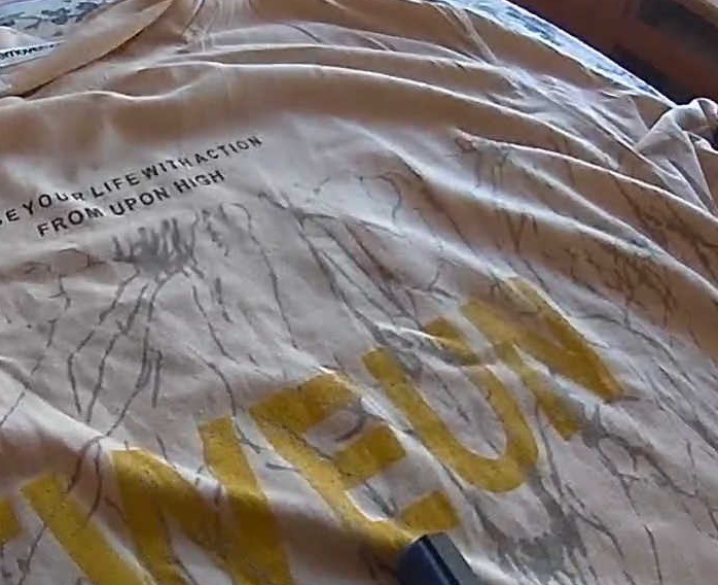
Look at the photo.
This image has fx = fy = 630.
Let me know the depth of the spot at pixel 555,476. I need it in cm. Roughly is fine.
14 centimetres
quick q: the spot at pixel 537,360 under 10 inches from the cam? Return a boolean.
True
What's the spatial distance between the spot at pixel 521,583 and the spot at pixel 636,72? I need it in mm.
1303 millimetres
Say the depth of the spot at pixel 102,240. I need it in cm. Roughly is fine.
16 centimetres
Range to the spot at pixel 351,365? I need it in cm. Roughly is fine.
15 centimetres
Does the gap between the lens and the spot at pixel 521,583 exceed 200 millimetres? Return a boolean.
False
